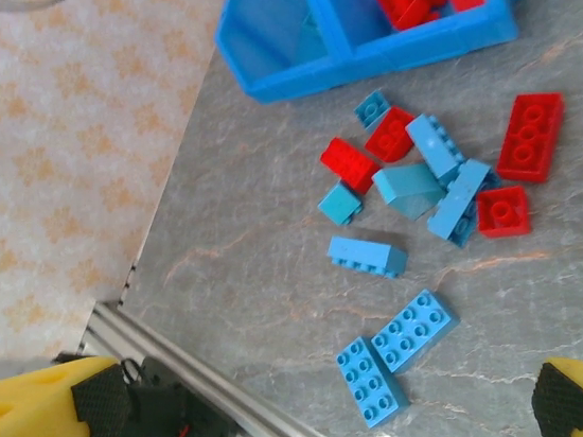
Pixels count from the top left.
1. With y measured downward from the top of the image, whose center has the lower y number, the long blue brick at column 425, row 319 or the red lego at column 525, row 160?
The red lego
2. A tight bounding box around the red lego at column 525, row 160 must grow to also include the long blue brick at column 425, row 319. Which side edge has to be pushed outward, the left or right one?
Left
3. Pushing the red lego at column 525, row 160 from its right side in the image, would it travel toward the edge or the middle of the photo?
The middle
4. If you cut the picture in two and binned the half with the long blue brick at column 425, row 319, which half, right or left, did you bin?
Right
